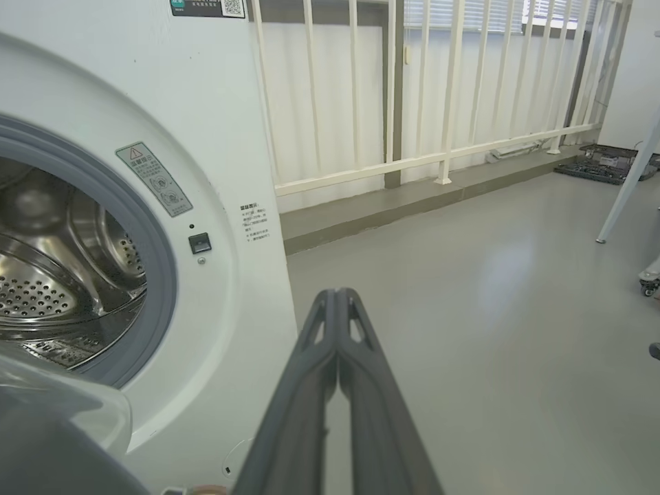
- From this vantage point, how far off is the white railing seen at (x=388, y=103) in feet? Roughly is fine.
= 5
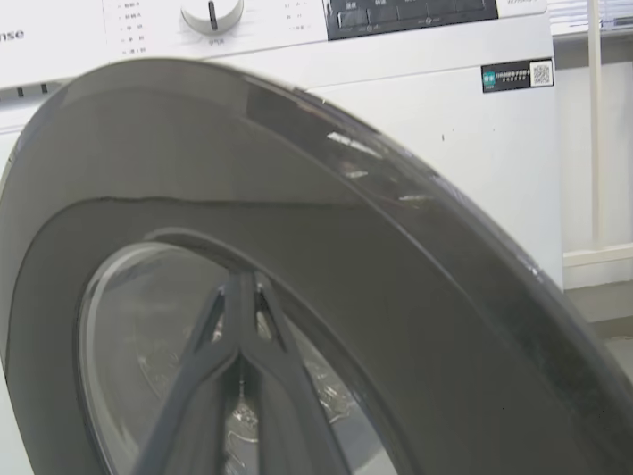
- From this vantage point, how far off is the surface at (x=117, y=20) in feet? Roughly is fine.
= 1
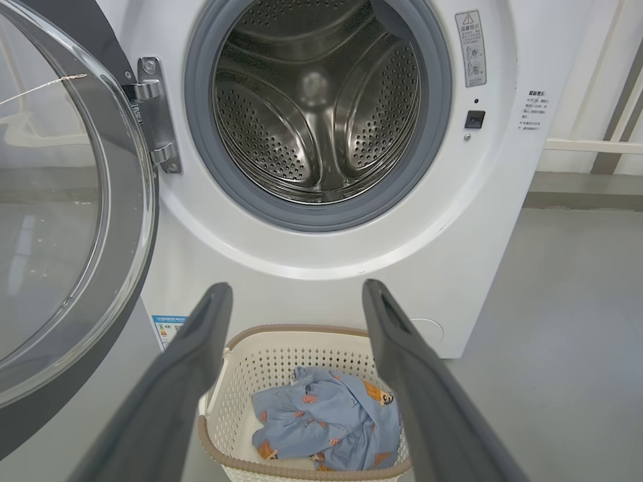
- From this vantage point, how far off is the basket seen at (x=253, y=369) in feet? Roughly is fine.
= 2
